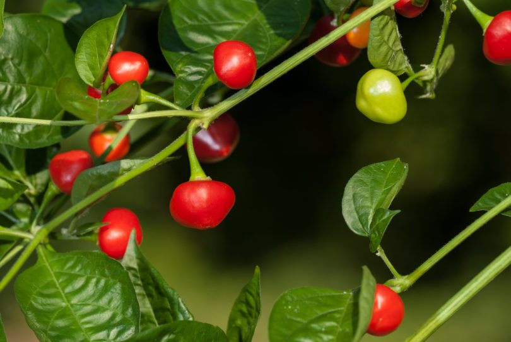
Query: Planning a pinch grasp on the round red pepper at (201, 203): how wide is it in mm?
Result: 20
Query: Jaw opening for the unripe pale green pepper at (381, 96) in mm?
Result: 17
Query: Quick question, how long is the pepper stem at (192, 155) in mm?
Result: 18
